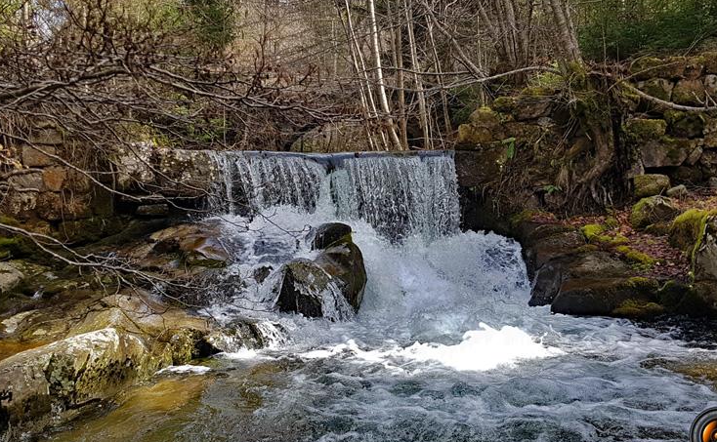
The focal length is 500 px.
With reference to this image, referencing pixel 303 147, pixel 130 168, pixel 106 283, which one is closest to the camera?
pixel 106 283

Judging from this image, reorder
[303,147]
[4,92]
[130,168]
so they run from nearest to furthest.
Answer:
[4,92]
[130,168]
[303,147]

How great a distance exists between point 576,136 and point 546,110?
33.5 inches

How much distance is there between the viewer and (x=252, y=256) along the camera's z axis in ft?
27.8

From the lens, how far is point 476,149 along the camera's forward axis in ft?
34.3

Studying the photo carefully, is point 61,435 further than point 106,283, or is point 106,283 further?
point 106,283

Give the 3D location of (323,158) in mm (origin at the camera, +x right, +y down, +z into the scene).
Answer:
(-747, -1355, 10879)

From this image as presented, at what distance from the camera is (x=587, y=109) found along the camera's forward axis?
30.1 feet

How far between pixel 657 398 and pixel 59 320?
639cm

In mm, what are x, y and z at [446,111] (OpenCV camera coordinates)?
(2943, -3636, 16579)

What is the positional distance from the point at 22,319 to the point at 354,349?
405cm

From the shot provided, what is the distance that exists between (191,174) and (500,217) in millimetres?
6128

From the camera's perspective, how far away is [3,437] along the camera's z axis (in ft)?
12.3

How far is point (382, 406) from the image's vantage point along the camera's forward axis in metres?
4.29

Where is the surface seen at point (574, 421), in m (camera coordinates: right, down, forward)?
(1.65, 1.54, 3.78)

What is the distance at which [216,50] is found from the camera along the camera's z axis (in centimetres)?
296

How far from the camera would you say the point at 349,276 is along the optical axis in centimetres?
764

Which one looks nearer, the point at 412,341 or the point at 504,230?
the point at 412,341

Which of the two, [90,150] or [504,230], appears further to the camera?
[504,230]

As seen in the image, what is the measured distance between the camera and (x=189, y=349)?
222 inches

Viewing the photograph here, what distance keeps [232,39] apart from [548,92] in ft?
32.3

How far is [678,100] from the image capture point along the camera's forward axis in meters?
8.67

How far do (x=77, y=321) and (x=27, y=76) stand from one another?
13.0 feet
